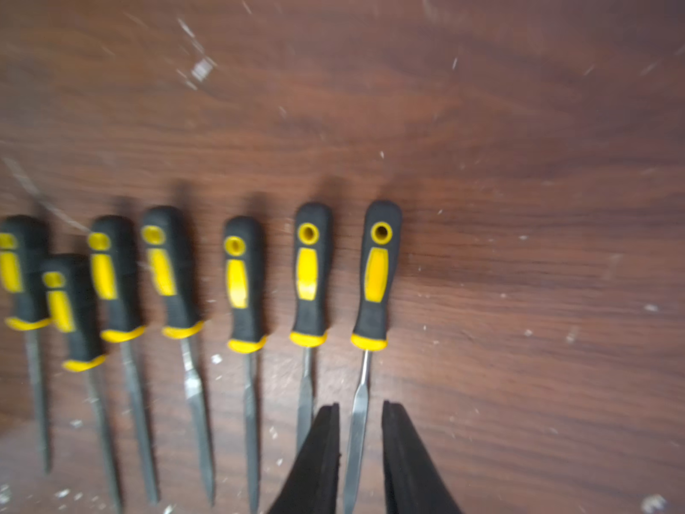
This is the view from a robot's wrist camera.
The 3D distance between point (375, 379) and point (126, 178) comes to 15.9 cm.
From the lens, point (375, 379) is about 14.3 cm away.
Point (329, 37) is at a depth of 12.1 cm.
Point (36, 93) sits 14.9 cm from the camera.
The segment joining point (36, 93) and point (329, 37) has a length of 15.5 cm.
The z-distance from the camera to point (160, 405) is 16.9 cm.
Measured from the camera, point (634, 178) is 11.1 cm away.
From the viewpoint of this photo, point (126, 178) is 14.8 cm away.
